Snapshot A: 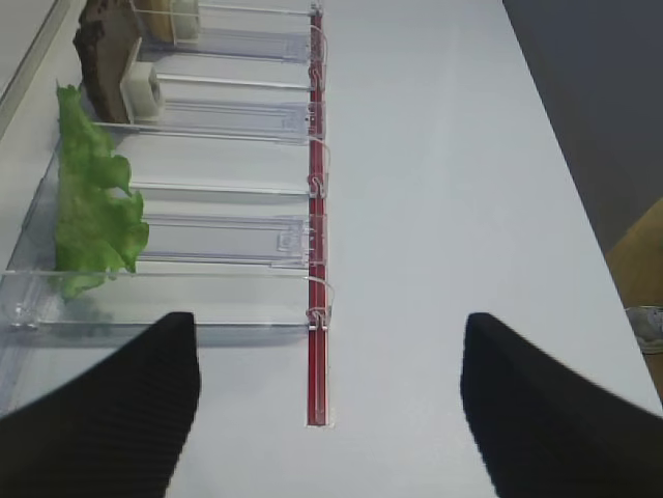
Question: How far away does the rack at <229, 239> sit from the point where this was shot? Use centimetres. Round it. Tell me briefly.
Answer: Somewhere near 34 centimeters.

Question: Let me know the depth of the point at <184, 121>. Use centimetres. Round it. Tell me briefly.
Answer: Roughly 40 centimeters from the viewpoint.

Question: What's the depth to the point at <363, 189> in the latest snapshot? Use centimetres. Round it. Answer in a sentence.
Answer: That's 37 centimeters.

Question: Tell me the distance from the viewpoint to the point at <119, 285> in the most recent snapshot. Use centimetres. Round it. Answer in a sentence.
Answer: Its depth is about 31 centimeters.

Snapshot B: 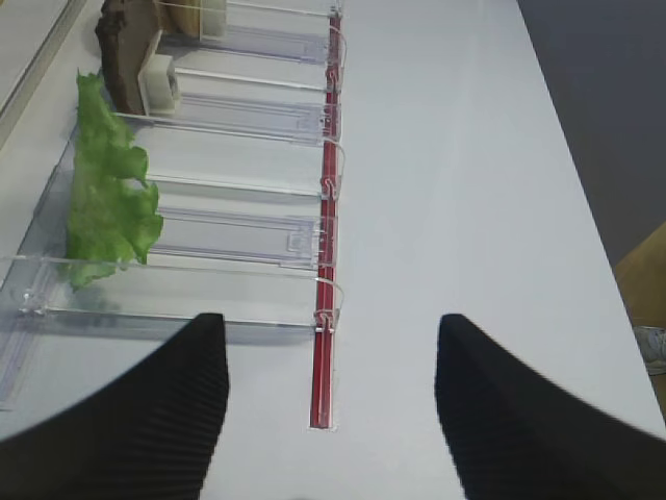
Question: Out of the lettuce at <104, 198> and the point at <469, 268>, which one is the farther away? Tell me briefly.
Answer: The point at <469, 268>.

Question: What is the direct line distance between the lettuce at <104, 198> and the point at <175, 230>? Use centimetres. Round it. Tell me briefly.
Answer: 7 centimeters or so.

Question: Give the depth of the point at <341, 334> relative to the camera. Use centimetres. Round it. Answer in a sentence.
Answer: That's 31 centimeters.

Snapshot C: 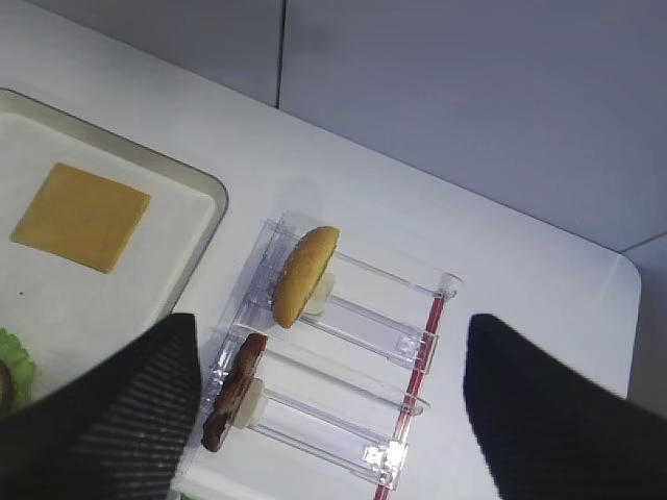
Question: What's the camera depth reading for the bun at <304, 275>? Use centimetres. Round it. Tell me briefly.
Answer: Somewhere near 39 centimeters.

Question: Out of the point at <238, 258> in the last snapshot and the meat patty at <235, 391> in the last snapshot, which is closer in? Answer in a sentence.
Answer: Pretty sure it's the meat patty at <235, 391> in the last snapshot.

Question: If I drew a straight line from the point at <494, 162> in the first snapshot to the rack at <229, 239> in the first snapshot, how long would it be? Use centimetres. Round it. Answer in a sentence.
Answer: That's roughly 22 centimeters.

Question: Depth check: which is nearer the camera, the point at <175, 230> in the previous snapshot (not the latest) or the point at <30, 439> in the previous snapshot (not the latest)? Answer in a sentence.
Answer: Pretty sure it's the point at <30, 439> in the previous snapshot (not the latest).

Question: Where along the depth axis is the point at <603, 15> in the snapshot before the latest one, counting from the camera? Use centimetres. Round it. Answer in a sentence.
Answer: The depth is 60 centimeters.

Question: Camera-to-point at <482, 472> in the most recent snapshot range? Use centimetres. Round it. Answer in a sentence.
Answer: The point at <482, 472> in the most recent snapshot sits about 45 centimeters away.

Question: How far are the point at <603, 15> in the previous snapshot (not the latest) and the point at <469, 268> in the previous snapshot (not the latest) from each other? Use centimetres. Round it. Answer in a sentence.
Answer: That's roughly 44 centimeters.

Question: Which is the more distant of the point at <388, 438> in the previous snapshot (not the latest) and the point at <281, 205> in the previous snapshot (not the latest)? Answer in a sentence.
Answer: The point at <281, 205> in the previous snapshot (not the latest) is farther.

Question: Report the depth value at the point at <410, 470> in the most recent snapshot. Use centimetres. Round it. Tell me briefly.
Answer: 44 centimeters from the camera.

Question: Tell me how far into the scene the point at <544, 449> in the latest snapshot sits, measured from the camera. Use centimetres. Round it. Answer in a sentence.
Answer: I'd say 8 centimeters.

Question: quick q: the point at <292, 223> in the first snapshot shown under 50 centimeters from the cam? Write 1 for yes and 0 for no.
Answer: 1

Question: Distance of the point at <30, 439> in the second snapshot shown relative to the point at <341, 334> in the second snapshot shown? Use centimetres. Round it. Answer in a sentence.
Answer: The distance is about 24 centimeters.

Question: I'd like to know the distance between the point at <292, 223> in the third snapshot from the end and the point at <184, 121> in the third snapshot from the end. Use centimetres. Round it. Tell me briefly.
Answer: Close to 13 centimeters.

